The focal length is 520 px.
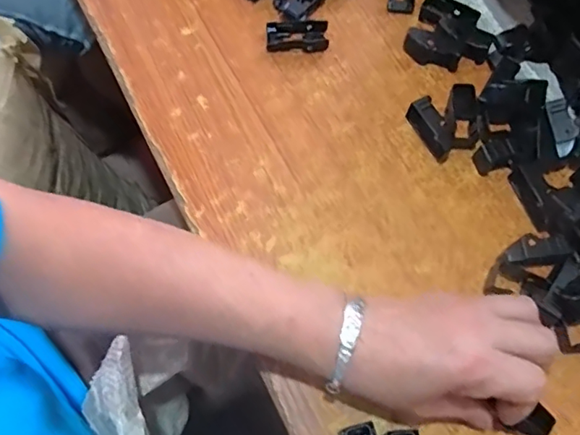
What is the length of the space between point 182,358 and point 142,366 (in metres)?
0.03

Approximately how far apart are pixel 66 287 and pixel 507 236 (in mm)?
313

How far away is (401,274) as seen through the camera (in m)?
0.39

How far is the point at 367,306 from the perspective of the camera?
32.0 centimetres

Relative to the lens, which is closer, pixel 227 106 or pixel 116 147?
pixel 227 106

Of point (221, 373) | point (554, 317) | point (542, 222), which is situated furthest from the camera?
point (221, 373)

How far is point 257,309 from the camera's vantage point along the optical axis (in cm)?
30.6

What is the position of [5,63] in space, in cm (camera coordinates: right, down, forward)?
(-27.5, -14.9, 50.6)

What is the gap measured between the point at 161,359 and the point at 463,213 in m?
0.27

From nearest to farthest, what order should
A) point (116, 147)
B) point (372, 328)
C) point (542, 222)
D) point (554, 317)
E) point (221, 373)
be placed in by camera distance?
point (372, 328) → point (554, 317) → point (542, 222) → point (221, 373) → point (116, 147)

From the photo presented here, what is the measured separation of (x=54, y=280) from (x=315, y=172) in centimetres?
21.1

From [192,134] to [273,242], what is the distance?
0.370 feet

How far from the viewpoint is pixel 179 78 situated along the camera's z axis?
443 millimetres

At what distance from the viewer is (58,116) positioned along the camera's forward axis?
2.052 feet

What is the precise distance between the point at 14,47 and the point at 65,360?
0.31 metres

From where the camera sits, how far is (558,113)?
41.7 centimetres

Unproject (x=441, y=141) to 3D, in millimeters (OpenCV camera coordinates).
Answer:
(118, -59, 408)

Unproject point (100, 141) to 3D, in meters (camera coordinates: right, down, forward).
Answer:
(-0.377, -0.150, 1.040)

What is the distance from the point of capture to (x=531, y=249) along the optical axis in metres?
0.38

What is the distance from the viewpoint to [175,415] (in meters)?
0.49

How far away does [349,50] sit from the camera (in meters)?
0.46

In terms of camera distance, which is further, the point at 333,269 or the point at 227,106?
the point at 227,106

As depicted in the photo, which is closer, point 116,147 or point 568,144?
point 568,144
